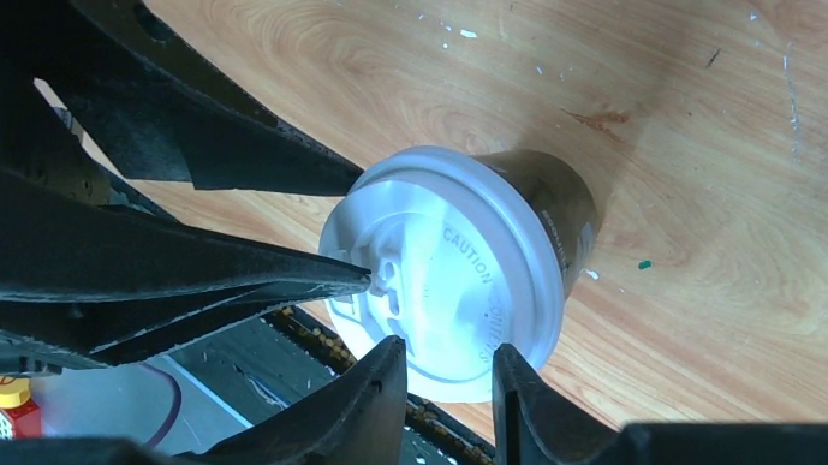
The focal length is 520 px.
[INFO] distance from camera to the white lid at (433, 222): 0.15 m
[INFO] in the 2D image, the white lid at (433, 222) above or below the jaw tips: above
